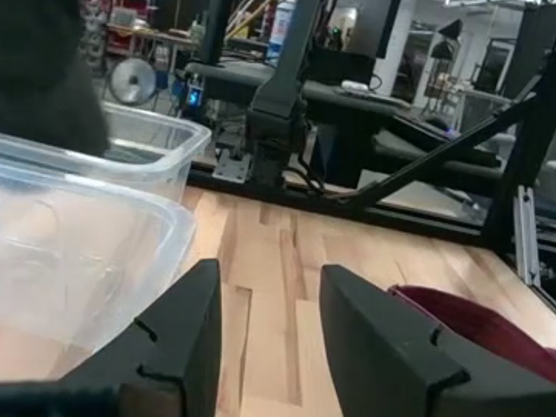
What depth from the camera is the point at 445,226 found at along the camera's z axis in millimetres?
677

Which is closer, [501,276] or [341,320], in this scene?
[341,320]

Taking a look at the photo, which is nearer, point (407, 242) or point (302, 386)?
point (302, 386)

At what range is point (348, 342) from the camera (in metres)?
0.09

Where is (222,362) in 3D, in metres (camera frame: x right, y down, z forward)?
(-0.039, 0.105, 0.341)

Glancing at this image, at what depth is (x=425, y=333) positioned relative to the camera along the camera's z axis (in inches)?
3.00

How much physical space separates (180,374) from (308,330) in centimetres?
35.4

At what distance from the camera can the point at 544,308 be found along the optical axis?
0.55m

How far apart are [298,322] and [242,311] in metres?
0.05

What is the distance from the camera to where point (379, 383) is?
7.8cm

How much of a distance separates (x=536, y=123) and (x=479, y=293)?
0.27 meters

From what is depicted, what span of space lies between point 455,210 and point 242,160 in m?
0.32

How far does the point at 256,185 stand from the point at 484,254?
1.003 ft

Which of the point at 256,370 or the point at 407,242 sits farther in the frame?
the point at 407,242

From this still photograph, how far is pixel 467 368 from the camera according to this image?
66mm

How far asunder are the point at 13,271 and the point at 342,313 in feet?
0.92

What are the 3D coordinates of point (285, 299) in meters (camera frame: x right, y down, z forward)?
(0.006, 0.079, 0.437)

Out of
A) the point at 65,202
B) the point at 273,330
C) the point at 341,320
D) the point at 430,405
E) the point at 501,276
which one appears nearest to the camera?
the point at 430,405

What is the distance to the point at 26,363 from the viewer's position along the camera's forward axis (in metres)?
0.29

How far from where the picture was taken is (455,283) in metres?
0.55

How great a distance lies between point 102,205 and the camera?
28.1 centimetres

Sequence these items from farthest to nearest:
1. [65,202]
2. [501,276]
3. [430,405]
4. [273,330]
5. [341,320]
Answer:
[501,276], [273,330], [65,202], [341,320], [430,405]

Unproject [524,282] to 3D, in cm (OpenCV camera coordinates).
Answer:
(28.5, 8.6, 60.8)
